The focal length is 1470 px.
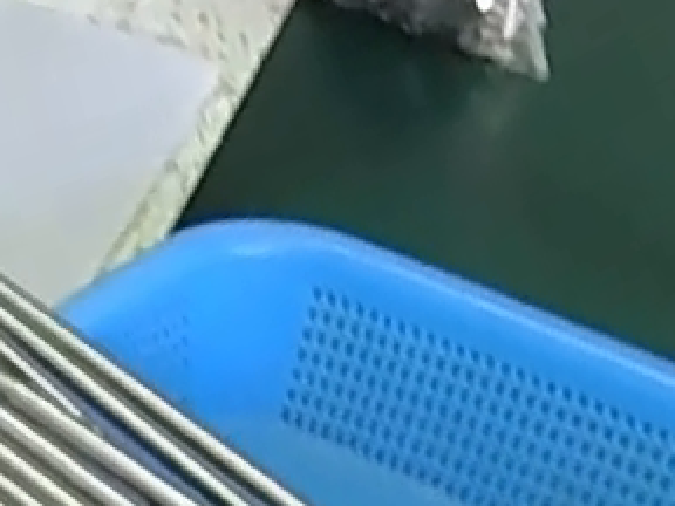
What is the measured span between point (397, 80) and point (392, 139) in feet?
0.11

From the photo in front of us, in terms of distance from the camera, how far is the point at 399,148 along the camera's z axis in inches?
32.58

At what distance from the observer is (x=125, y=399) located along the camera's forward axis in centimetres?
40.7

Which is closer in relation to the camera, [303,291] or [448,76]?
[303,291]

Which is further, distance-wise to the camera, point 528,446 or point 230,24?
point 230,24

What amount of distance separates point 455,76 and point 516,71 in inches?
1.24

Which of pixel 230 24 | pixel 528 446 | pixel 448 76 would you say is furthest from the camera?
pixel 448 76

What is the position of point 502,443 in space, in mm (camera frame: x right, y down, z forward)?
(51, 60, 482)

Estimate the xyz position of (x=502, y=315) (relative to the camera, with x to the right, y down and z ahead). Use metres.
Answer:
(0.050, 0.019, 0.473)

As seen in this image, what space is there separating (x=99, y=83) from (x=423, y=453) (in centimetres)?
20.7

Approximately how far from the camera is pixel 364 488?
0.51 meters

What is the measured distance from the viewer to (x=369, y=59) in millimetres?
843

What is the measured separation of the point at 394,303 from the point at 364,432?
0.05m

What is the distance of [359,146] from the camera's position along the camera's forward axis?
0.85 meters

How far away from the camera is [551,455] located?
1.567 feet

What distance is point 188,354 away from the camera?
1.567 feet

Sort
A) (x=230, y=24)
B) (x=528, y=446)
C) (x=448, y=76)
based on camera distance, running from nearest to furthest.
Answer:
(x=528, y=446) → (x=230, y=24) → (x=448, y=76)

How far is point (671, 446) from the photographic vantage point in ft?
1.51

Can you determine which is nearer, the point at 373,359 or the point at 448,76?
the point at 373,359

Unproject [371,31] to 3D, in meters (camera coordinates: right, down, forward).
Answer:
(0.018, -0.124, 0.833)

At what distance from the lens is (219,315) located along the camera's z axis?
0.48 meters

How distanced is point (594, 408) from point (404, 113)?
38.0cm

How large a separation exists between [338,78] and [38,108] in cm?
30.6
